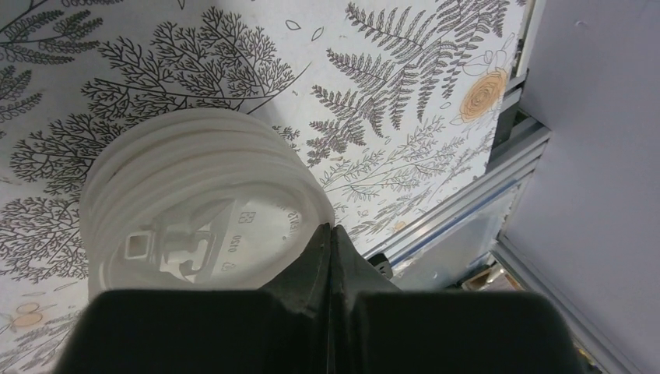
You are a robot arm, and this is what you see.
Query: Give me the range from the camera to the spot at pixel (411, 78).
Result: 18.8 cm
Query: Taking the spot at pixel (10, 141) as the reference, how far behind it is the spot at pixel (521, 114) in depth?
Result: 25.5 cm
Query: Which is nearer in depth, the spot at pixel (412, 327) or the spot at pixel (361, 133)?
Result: the spot at pixel (412, 327)
